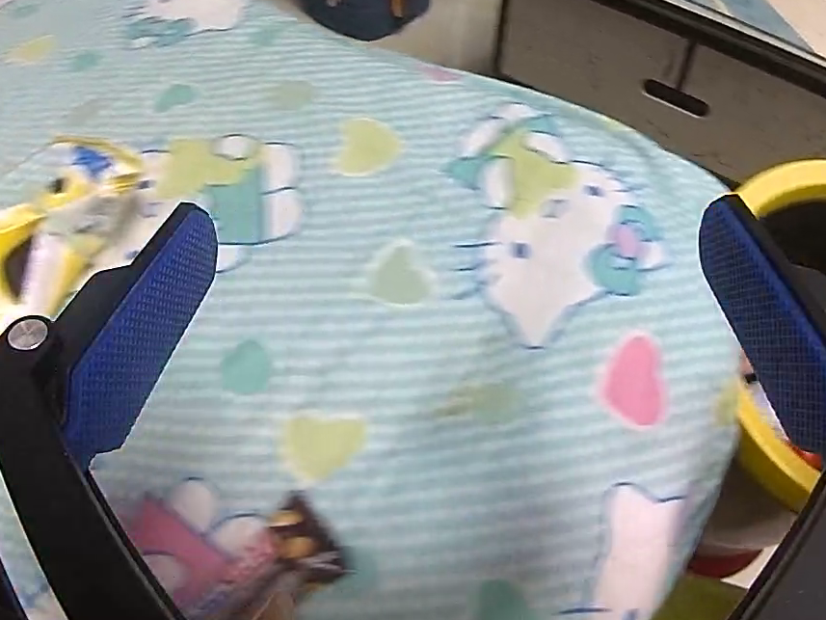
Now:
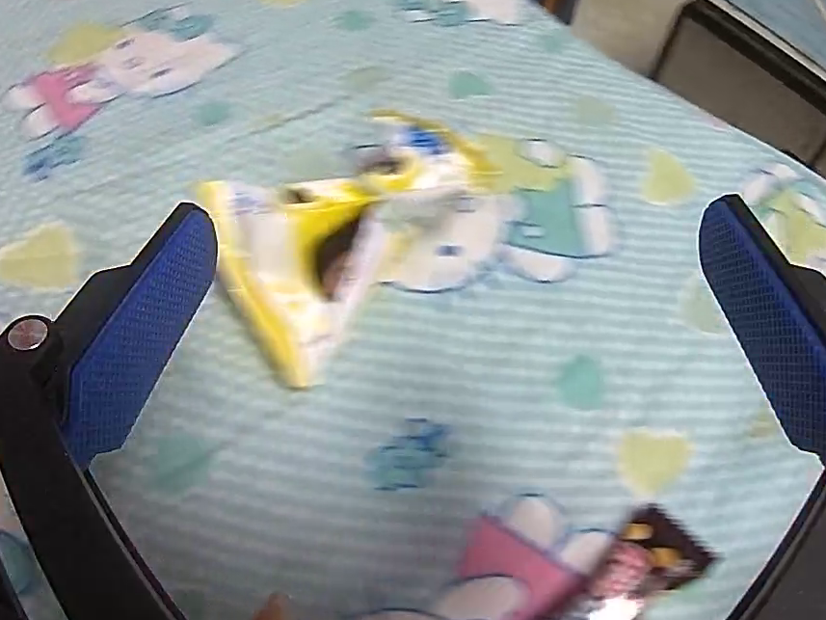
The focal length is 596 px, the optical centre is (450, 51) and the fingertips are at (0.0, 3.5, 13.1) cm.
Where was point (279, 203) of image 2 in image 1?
out of view
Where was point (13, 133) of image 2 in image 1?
out of view
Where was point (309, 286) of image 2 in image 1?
[6, 300]
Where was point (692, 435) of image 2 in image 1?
[371, 416]
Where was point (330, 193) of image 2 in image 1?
[8, 217]
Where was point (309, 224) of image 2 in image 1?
out of view
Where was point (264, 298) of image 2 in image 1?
out of view
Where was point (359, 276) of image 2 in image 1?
[34, 283]
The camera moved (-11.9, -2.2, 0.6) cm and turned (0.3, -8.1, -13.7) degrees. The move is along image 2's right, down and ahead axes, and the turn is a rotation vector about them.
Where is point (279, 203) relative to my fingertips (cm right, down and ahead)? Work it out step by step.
Match in image 1: out of view, so can't triangulate
Depth ≈ 19.0 cm
Right of the camera ≈ -5.8 cm
Down from the camera ≈ 5.1 cm
Offset = (right, down, depth) - fingertips = (-5.8, 5.1, 19.0) - (0.0, 3.5, 13.1) = (-5.8, 1.6, 5.9) cm
Between the fingers? no
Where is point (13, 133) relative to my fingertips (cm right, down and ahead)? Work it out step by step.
Match in image 1: out of view, so can't triangulate
Depth ≈ 21.7 cm
Right of the camera ≈ -20.0 cm
Down from the camera ≈ 3.8 cm
Offset = (right, down, depth) - fingertips = (-20.0, 3.8, 21.7) - (0.0, 3.5, 13.1) = (-20.0, 0.3, 8.6) cm
Between the fingers? no
